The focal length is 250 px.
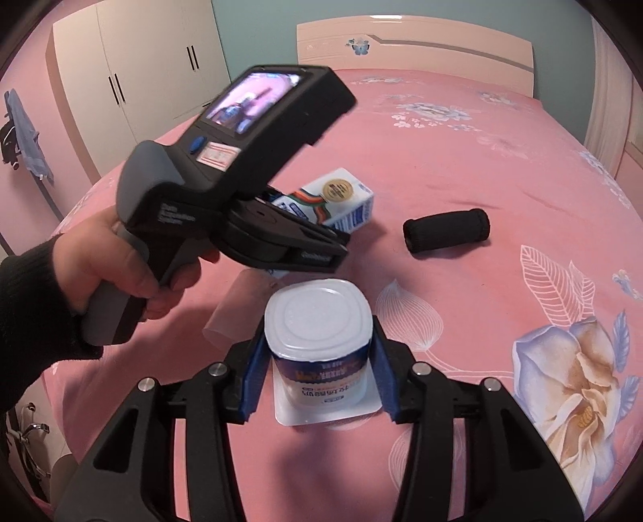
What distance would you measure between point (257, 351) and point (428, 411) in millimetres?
66

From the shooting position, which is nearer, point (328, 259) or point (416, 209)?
point (328, 259)

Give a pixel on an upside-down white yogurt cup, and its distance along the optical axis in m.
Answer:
[319,333], 0.096 m

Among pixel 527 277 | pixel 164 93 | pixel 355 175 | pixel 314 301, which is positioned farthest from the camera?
pixel 164 93

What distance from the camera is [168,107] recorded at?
1494 mm

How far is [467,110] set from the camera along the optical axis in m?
0.544

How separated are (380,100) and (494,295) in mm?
702

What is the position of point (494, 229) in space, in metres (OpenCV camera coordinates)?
(0.183, -0.036, 0.209)

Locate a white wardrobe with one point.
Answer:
[133, 76]

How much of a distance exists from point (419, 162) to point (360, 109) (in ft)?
1.161

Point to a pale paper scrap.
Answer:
(237,304)

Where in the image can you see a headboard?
[414, 43]

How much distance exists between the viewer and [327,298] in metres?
0.109

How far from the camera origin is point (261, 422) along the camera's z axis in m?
0.131

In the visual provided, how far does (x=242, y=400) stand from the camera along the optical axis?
66mm

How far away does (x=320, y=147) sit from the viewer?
0.387 m

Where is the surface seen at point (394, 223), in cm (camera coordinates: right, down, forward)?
(7.5, -4.0, 23.7)

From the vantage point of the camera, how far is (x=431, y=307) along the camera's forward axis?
0.169 m

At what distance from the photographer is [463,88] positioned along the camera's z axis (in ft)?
2.745

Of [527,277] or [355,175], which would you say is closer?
[527,277]

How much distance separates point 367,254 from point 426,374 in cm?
15.1
